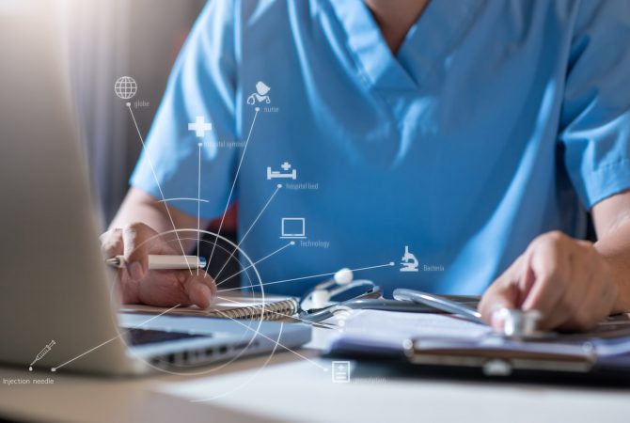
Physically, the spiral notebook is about 0.20 m in length.
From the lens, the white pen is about 1.22 m away.
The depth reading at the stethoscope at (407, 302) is 1.23 m.
